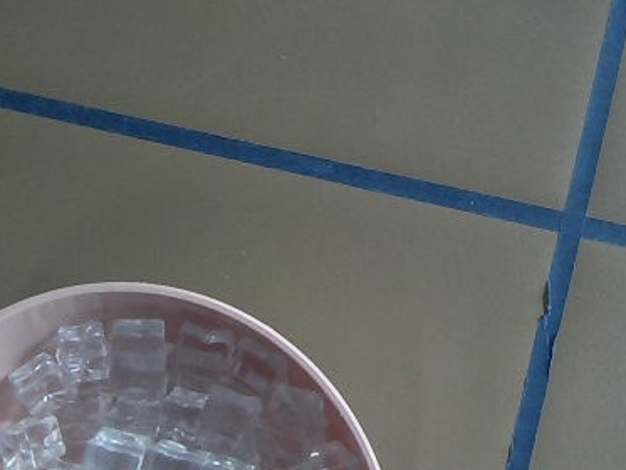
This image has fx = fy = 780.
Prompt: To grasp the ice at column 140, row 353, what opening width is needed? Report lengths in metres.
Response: The width across the ice at column 140, row 353 works out to 0.023 metres.

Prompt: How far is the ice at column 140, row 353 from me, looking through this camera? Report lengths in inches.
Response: Relative to the camera, the ice at column 140, row 353 sits at a depth of 12.9 inches.

